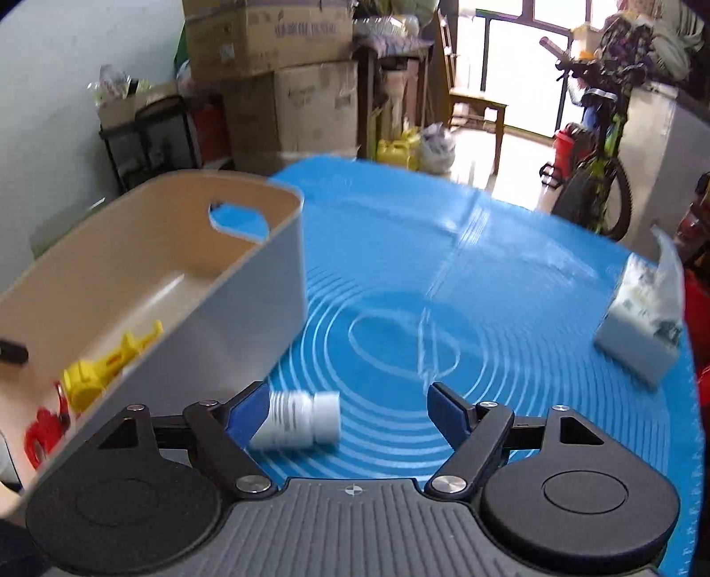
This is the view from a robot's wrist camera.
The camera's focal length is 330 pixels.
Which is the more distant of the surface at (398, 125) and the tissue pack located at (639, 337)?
surface at (398, 125)

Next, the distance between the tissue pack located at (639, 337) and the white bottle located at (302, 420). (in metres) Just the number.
0.292

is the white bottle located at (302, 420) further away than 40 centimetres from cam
no

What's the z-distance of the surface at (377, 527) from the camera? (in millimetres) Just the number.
46

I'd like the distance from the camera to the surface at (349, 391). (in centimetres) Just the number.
24.1

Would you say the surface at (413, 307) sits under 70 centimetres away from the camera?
yes

